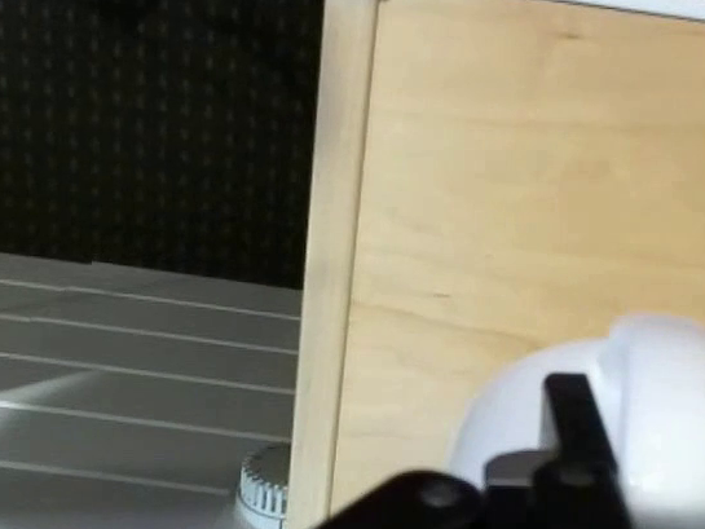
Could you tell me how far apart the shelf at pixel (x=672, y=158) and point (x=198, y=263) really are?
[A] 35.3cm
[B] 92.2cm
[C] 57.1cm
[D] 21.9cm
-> [B] 92.2cm
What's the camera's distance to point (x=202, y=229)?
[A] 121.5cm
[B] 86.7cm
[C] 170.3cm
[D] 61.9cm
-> [A] 121.5cm
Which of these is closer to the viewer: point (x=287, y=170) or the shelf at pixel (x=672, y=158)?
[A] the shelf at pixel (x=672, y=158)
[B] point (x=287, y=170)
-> [A] the shelf at pixel (x=672, y=158)
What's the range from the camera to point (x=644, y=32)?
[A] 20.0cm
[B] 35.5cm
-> [B] 35.5cm
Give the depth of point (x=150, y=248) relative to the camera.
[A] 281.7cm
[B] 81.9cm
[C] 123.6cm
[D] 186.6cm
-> [C] 123.6cm
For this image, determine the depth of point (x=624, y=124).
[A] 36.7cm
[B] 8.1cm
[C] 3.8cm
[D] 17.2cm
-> [A] 36.7cm
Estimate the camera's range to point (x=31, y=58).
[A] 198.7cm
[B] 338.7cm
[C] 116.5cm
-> [C] 116.5cm
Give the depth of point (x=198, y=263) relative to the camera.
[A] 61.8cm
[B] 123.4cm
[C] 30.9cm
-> [B] 123.4cm
